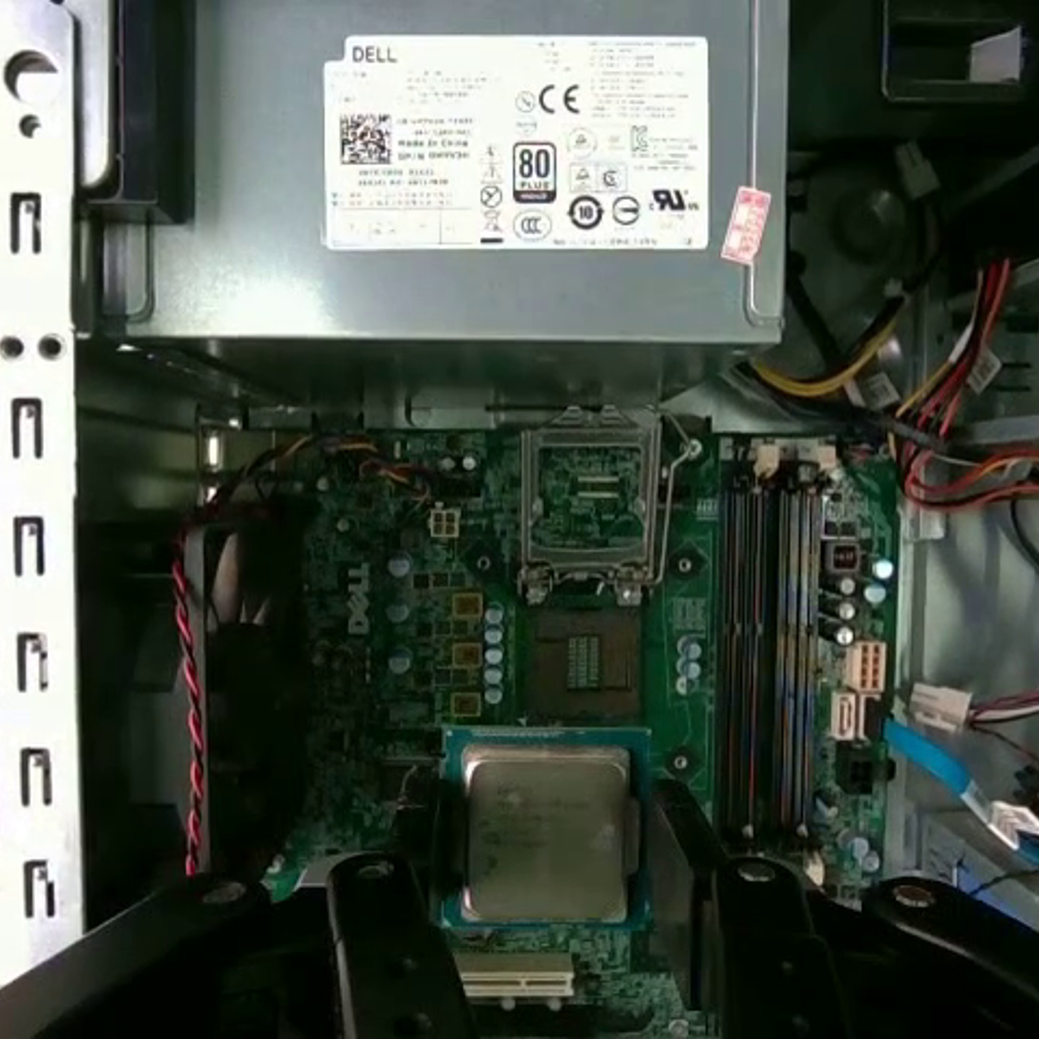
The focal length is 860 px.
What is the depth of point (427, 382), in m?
0.254
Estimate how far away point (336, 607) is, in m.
0.319
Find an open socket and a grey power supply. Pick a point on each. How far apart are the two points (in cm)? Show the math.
Open socket: at (585, 661), depth ≈ 32.0 cm
Grey power supply: at (472, 176), depth ≈ 17.3 cm
Gap across the image ≈ 12.5 cm
Depth gap = 32.0 − 17.3 = 14.7 cm
Straight-line distance = √(gap across the image² + depth gap²) = √(12.5² + 14.7²) = 19.3 cm
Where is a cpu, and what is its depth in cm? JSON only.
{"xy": [546, 827], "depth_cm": 15.6}
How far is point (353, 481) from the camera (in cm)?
31.7
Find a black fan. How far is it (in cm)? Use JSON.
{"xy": [226, 674], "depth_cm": 20.7}
